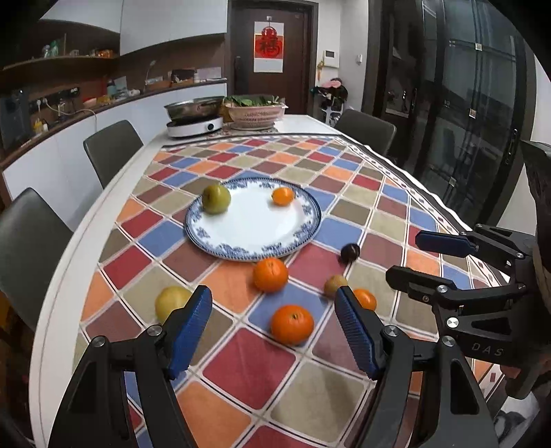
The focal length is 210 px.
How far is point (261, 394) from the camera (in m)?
0.150
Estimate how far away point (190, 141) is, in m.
0.698
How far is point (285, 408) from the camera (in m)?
0.139
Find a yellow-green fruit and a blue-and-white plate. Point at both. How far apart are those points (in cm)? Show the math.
Yellow-green fruit: pixel (173, 297), depth ≈ 17.6 cm
Blue-and-white plate: pixel (255, 229), depth ≈ 31.4 cm
Difference across the image ≈ 9.5 cm
Depth difference = 31.4 − 17.6 = 13.8 cm
Total distance = √(difference across the image² + depth difference²) = √(9.5² + 13.8²) = 16.8 cm
